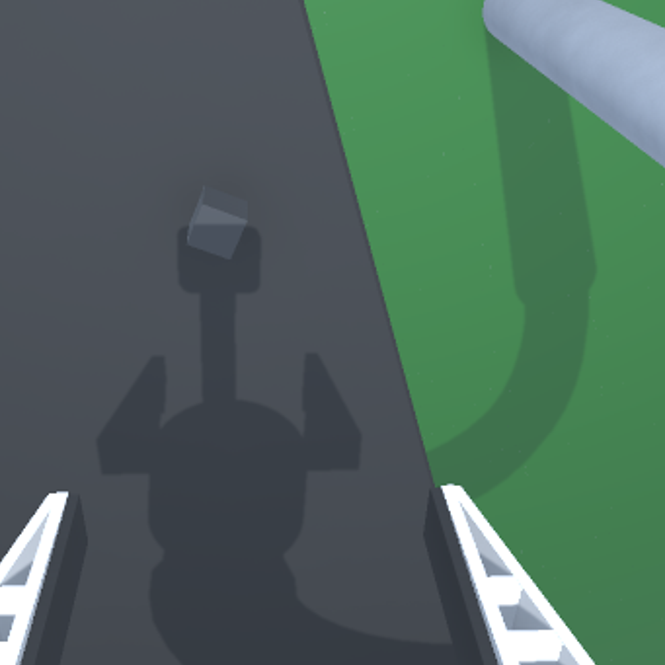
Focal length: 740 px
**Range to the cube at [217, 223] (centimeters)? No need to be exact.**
32

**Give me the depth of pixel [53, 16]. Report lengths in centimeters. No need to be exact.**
28

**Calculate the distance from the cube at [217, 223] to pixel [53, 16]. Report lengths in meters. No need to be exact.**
0.11

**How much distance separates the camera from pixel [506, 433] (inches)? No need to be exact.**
56

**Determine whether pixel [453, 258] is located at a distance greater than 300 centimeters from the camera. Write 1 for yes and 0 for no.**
0

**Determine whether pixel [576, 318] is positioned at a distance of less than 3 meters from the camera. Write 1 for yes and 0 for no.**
1

